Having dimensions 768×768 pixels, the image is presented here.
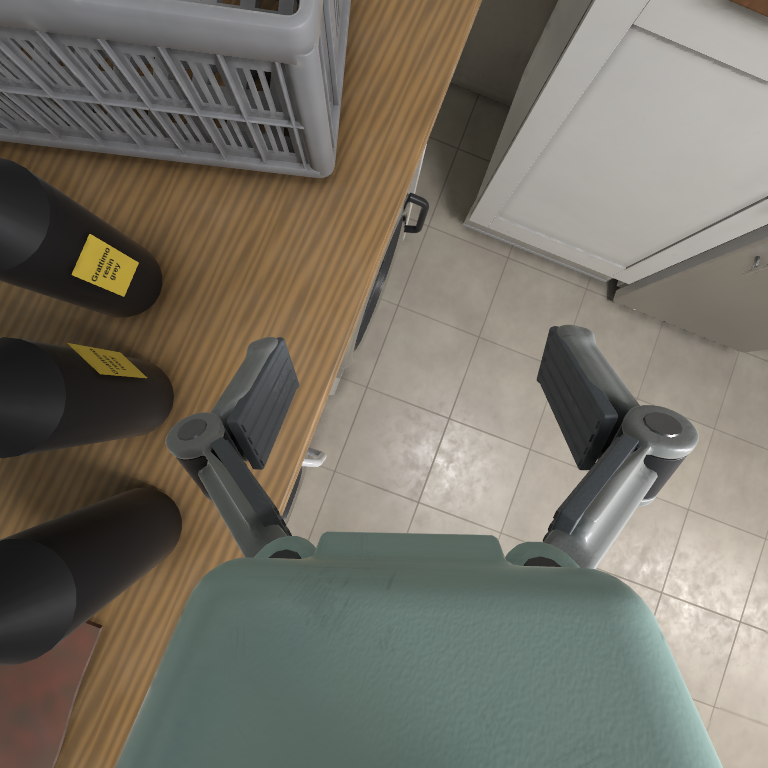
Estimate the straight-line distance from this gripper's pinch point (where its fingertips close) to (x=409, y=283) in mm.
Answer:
1239

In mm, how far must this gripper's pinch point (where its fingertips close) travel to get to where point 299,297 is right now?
292

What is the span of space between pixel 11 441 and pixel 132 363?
0.395 feet

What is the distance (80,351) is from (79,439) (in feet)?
0.230

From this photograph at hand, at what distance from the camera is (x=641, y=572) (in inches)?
51.76

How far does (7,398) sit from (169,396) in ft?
0.492

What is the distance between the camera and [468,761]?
0.037 metres

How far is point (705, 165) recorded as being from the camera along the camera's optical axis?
716 mm

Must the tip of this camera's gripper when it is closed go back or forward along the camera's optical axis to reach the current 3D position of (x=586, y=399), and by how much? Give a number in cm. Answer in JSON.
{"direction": "back", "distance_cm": 3.9}

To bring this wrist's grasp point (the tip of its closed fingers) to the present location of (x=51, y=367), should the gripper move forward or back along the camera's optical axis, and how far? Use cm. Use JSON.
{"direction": "forward", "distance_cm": 10.5}

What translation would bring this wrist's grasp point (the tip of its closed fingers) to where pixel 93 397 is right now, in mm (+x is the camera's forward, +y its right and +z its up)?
(131, -234, -21)

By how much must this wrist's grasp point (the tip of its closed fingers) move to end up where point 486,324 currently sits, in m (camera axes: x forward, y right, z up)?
(1.188, 0.379, 0.216)

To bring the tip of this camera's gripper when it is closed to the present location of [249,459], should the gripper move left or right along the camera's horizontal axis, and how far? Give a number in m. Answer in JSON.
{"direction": "left", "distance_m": 0.054}

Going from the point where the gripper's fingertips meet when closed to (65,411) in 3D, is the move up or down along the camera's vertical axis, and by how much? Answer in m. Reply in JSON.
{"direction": "down", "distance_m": 0.030}

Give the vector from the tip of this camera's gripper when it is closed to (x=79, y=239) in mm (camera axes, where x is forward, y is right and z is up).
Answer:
(137, -250, 103)

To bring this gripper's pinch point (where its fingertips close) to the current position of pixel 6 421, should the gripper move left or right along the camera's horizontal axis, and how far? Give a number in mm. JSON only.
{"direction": "left", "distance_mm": 252}

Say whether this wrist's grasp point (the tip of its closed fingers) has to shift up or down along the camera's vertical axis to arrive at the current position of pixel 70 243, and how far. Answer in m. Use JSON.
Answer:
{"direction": "up", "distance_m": 0.097}

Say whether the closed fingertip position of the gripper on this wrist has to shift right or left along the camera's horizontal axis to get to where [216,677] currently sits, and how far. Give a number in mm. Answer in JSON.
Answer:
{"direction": "left", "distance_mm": 33}

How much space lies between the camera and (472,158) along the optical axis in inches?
53.03

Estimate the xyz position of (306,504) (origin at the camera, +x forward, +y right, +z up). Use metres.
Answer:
(1.263, -0.282, -0.438)
